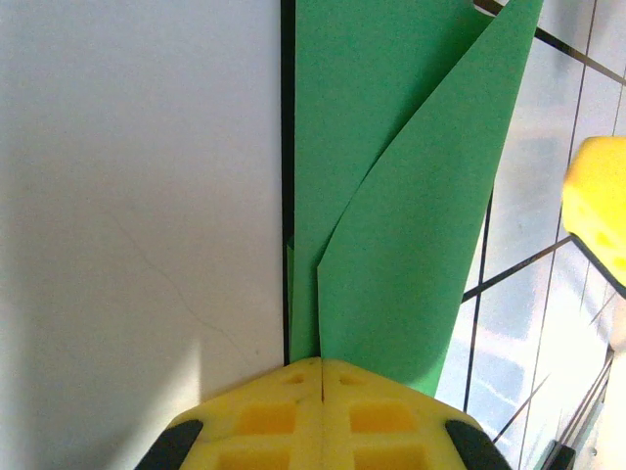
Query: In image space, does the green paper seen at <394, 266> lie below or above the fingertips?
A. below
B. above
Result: B
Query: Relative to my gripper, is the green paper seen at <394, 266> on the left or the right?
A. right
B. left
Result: A
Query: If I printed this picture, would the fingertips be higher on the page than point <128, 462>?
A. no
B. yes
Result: B
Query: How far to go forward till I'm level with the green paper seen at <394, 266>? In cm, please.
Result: 1.7 centimetres
